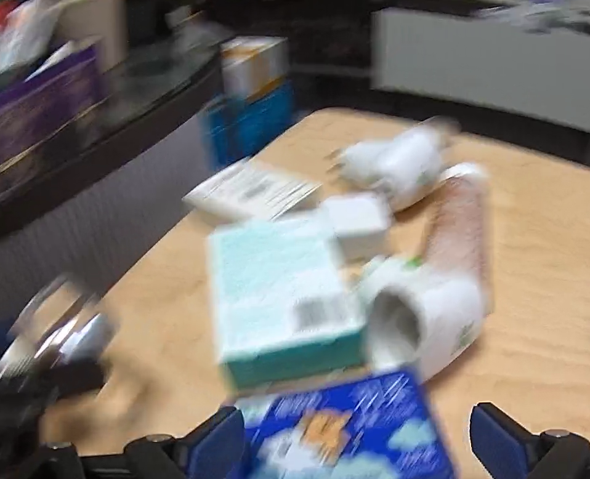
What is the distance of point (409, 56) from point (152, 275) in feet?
3.044

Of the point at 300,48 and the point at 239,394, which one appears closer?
the point at 239,394

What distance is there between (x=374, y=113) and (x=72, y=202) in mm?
1139

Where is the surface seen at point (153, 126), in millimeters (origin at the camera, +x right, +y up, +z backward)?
(-130, 105, -399)

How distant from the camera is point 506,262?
28.1 cm

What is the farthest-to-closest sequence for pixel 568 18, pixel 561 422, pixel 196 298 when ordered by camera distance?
pixel 568 18
pixel 196 298
pixel 561 422

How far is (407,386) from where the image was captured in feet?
0.582

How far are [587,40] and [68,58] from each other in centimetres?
97.6

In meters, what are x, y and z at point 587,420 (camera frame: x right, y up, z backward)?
(0.145, -0.087, -0.182)

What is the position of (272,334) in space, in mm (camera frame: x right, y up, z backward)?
(-11, -44, -209)

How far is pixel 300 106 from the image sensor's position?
146.4 cm

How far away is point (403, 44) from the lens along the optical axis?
1006 mm

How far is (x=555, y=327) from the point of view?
23.3cm

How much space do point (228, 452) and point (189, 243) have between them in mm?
229

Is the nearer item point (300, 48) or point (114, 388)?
point (114, 388)

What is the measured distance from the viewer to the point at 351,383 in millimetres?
182

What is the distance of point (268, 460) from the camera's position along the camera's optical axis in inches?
6.20

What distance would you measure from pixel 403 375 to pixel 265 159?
10.86 inches

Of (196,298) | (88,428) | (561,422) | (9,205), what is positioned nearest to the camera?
(561,422)

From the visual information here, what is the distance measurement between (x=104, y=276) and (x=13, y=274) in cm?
11.0

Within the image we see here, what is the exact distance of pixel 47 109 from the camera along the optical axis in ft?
1.174

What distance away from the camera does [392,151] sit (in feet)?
1.013
